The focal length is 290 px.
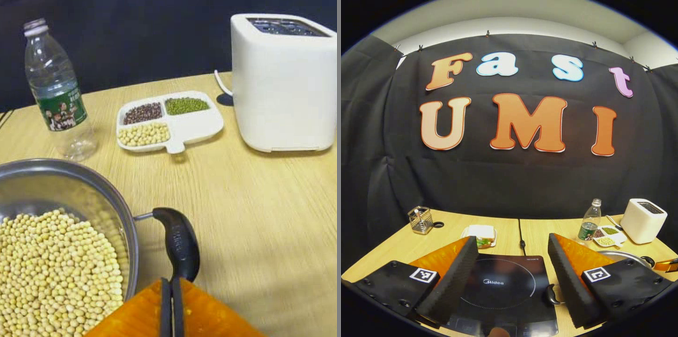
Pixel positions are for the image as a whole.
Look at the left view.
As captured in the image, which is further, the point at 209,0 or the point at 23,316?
the point at 209,0

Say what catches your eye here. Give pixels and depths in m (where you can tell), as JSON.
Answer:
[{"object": "light wood-grain tabletop", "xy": [334, 259], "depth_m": 0.199}, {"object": "white toaster", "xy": [288, 84], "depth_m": 0.260}, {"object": "black handle", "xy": [176, 245]}]

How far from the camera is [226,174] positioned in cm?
31.4

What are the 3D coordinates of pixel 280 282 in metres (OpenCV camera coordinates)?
(0.088, 0.103, 0.195)

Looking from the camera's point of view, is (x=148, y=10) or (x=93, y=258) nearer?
(x=93, y=258)

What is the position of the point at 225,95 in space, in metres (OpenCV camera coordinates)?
(0.100, -0.147, 0.474)

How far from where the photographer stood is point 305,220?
0.789ft

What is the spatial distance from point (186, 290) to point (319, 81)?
0.844 feet

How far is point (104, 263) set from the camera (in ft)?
0.72

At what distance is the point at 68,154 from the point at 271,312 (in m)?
0.33

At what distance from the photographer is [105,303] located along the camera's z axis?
190 millimetres

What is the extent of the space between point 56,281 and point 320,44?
13.81 inches

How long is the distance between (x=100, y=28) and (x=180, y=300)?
0.62 m

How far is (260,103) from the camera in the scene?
28.6 cm

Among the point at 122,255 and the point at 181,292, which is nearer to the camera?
the point at 181,292

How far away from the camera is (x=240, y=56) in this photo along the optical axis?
0.979 feet

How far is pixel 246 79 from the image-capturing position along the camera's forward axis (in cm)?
28.5

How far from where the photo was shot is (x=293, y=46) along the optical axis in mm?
231
